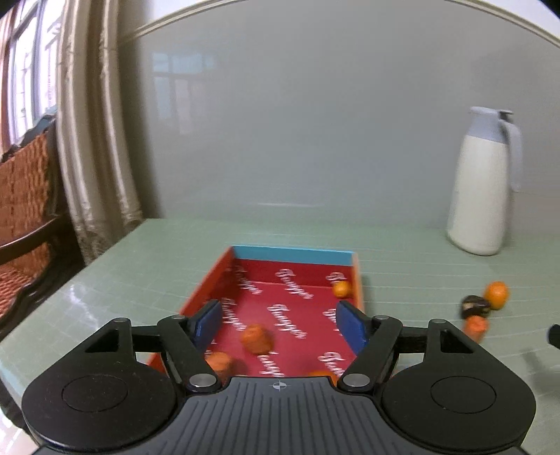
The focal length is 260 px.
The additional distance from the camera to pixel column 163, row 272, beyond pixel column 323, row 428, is 0.351 m.
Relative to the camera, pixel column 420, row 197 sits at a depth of 0.482 m.
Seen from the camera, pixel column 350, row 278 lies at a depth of 0.329 m.
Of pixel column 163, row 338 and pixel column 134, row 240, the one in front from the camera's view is pixel column 163, row 338.
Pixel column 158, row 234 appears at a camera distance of 0.533 m.
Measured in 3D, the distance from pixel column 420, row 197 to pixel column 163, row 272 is 0.508 m.
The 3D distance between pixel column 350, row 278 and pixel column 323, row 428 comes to 0.296 m.
